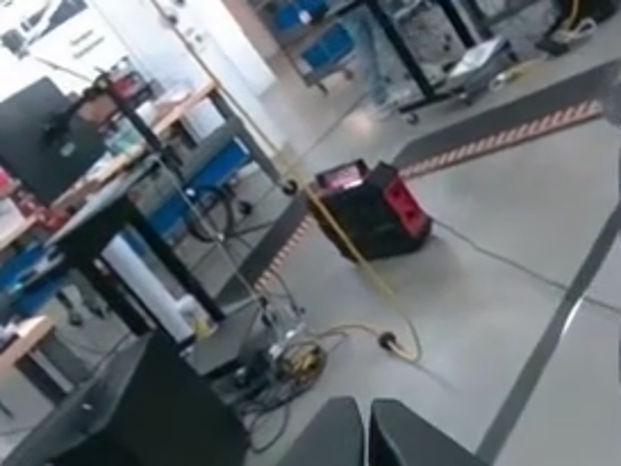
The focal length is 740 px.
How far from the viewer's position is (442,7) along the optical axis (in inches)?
189.25

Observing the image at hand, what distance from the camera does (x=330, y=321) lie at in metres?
3.16

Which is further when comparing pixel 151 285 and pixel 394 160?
pixel 394 160

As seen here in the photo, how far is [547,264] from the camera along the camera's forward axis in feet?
8.22

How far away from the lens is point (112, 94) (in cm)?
311.5

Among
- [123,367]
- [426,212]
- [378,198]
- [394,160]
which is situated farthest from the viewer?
[394,160]

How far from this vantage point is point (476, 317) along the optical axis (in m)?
2.50

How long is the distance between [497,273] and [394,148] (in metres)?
2.10

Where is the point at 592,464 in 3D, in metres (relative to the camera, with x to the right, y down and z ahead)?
(0.654, 0.538, 1.671)

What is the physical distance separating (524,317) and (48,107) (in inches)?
82.28

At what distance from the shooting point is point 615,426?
5.673ft

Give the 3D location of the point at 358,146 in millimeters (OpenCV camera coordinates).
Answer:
(322, -575, 5084)

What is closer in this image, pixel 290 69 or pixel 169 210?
pixel 169 210

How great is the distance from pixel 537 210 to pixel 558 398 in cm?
109.8

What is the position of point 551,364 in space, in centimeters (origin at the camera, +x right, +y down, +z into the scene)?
(67.7, 37.3, 205.5)

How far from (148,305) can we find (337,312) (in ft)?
3.28

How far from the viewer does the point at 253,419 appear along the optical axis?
112.35 inches

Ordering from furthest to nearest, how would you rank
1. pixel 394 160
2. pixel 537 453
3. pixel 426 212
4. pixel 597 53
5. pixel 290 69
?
pixel 290 69, pixel 394 160, pixel 597 53, pixel 426 212, pixel 537 453

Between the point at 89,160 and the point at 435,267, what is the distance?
5.058ft

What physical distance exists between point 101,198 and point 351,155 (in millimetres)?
2196

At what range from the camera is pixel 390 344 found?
2.69 metres

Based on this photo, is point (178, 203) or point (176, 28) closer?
point (178, 203)

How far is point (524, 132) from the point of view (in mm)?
3589
